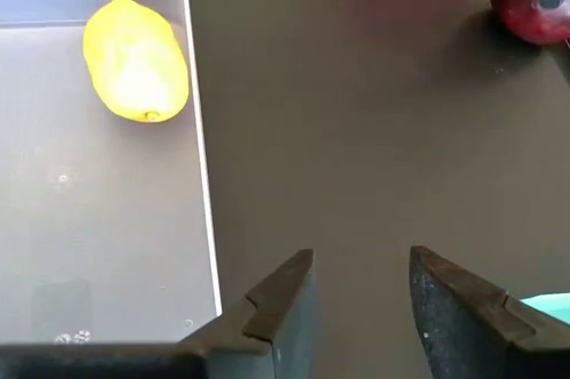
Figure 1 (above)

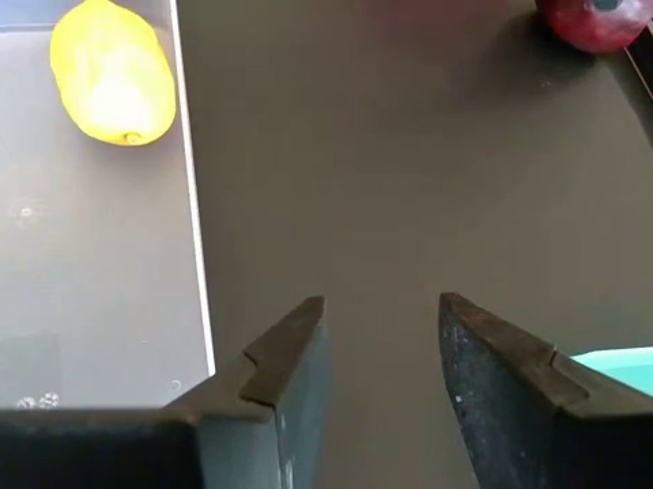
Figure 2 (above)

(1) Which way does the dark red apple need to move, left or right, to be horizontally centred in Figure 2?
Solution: left
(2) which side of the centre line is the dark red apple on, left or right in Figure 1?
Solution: right
